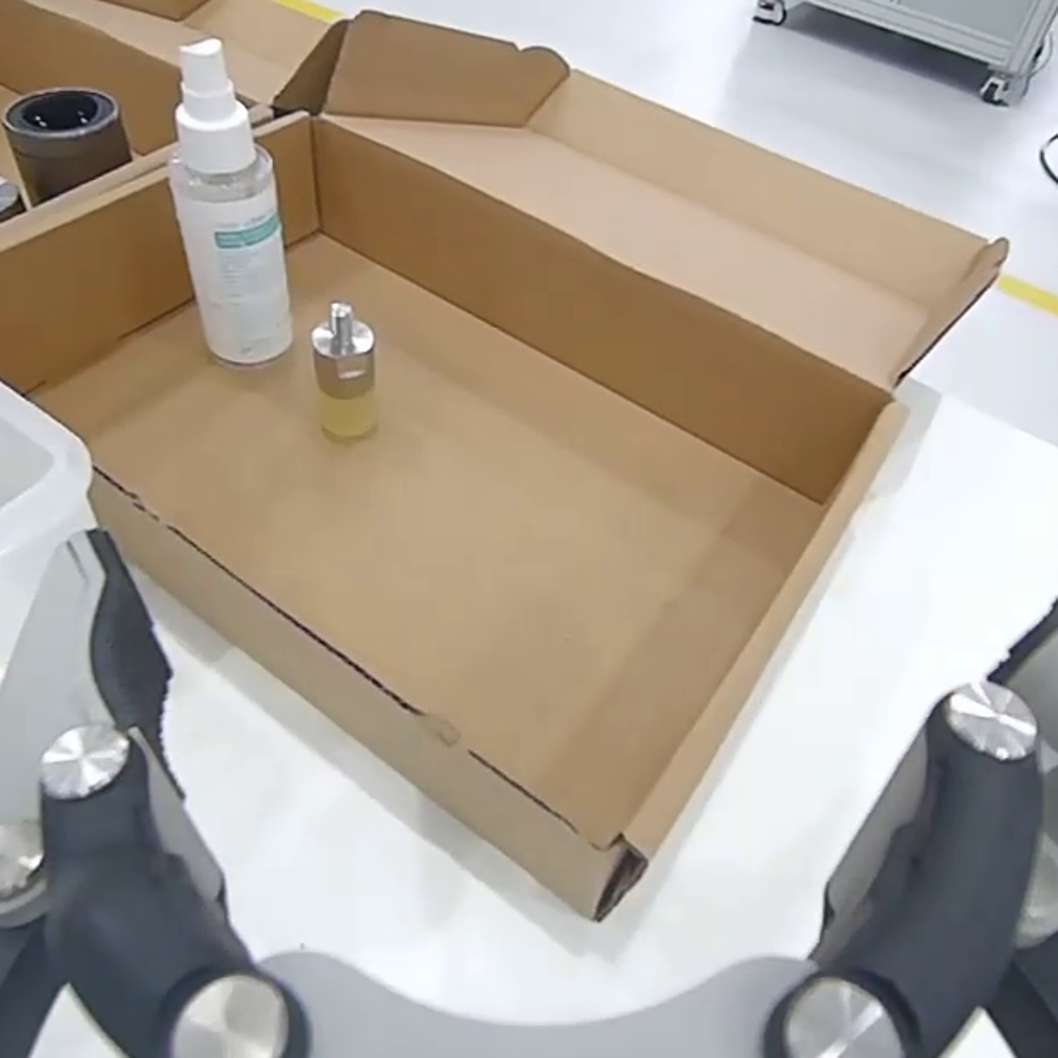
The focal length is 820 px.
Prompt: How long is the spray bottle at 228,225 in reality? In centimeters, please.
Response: It measures roughly 14 centimeters.

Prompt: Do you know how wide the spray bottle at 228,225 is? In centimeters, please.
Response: 4 centimeters or so.

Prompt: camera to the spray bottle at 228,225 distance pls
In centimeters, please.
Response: Somewhere near 32 centimeters.

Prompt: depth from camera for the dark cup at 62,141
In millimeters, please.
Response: Looks like 368 millimeters.

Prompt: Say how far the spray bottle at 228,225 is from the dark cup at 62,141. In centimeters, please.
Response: About 12 centimeters.

